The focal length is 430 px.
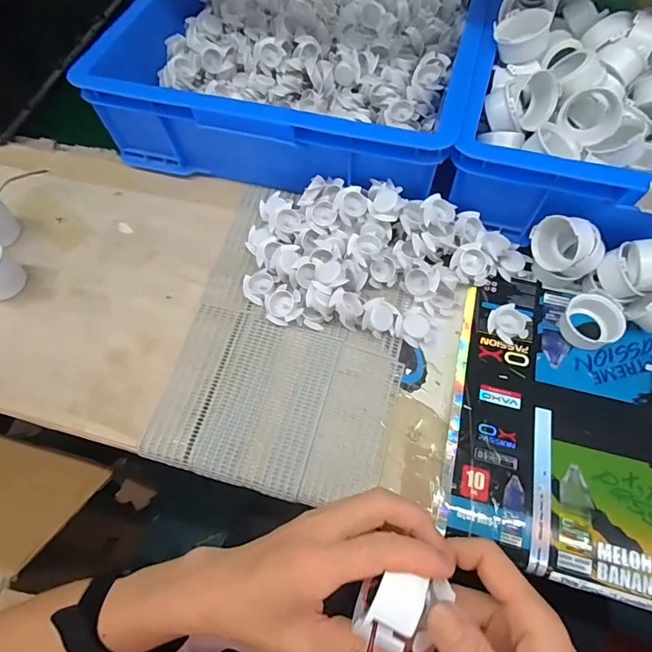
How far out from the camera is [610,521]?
360 mm

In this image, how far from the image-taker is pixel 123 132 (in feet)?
1.711

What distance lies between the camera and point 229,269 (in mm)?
484

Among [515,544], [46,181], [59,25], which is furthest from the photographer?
[59,25]

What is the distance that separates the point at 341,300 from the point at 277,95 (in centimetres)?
29.0

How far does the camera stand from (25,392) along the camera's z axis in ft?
1.361

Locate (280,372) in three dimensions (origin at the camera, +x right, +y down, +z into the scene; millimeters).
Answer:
(-46, 46, 429)

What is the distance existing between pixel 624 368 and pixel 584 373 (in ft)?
0.127

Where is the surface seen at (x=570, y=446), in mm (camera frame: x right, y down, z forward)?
(220, 109, 388)

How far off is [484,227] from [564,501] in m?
0.276

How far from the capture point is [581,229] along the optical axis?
400 millimetres

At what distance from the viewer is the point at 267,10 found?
1.880 ft

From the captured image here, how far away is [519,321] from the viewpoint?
1.442 ft

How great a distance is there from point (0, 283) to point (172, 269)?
6.89 inches

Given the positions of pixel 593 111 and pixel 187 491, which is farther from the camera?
pixel 187 491

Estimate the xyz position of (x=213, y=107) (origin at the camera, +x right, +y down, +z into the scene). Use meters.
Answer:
(-0.112, -0.218, 0.426)

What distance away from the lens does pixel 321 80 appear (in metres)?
0.535

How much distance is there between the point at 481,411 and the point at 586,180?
22.9cm

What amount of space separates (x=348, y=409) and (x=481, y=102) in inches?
13.00

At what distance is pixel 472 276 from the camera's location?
45.2 cm

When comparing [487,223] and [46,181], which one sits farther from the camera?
[46,181]

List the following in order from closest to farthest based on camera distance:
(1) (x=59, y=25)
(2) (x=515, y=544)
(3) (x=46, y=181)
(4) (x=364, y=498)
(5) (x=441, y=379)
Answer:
(4) (x=364, y=498) → (2) (x=515, y=544) → (5) (x=441, y=379) → (3) (x=46, y=181) → (1) (x=59, y=25)

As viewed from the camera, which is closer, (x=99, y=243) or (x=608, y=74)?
(x=608, y=74)
